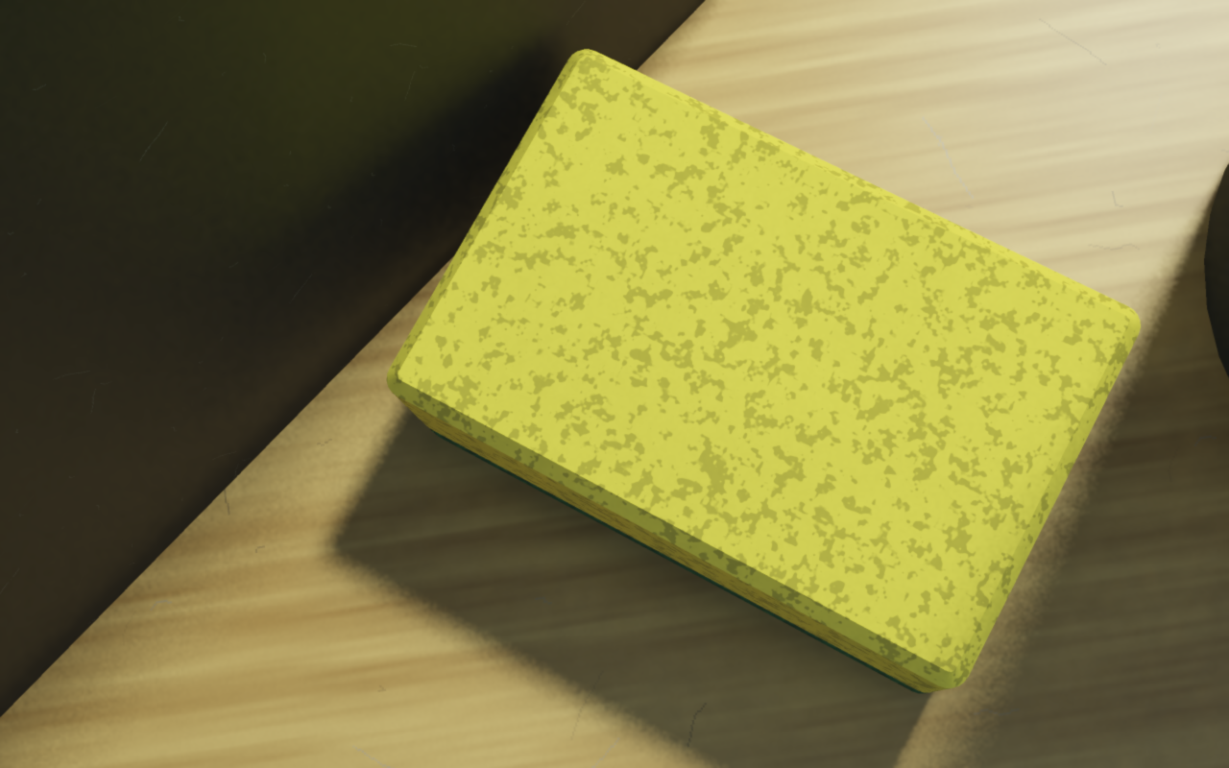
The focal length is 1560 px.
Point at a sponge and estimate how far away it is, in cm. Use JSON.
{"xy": [764, 370], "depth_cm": 20.9}
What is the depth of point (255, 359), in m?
0.221
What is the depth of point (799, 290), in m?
0.211
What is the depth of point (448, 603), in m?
0.241
